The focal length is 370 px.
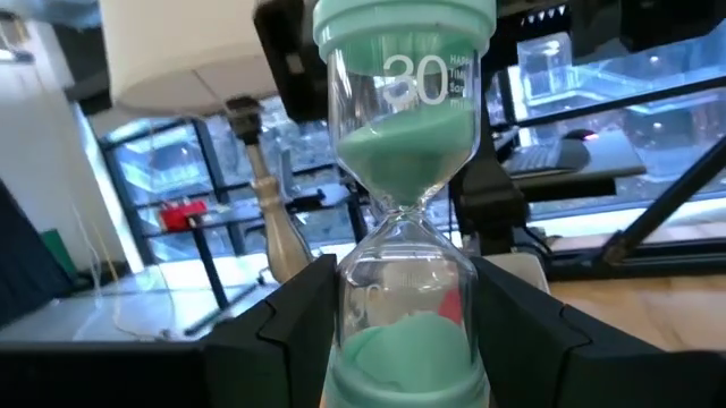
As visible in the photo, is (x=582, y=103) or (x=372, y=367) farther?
(x=582, y=103)

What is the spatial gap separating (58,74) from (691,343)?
5.365 metres

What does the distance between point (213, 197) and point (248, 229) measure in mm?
834

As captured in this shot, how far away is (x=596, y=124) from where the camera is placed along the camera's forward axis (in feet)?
10.137

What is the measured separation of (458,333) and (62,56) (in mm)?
5318

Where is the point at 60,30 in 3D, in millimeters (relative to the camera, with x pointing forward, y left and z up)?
(3846, 3235, 1884)

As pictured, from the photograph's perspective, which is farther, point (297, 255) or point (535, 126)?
point (535, 126)

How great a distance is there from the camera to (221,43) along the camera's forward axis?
12.58 inches

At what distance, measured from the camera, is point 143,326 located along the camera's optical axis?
2.924 metres

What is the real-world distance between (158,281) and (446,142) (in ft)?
15.351

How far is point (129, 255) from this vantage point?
4531mm

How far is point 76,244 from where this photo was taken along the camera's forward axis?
443.6 centimetres

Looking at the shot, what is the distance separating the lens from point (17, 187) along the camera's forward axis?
164.54 inches

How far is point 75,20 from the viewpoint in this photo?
139.00 inches

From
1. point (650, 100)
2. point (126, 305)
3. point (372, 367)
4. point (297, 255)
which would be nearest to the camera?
point (372, 367)

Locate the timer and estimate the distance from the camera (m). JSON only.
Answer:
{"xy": [403, 194], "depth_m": 0.095}

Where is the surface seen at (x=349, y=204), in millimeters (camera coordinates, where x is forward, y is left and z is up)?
(2347, 104, 21)

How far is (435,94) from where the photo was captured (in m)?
0.088
